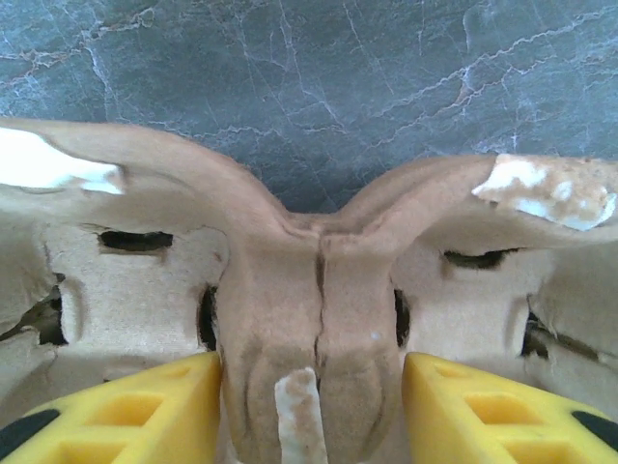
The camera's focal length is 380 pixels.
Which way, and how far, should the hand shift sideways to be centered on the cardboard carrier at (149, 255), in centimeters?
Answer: 4.4 cm to the left
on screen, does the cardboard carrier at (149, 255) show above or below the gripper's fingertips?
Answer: above
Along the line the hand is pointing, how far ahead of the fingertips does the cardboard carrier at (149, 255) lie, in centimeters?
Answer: approx. 1.8 cm
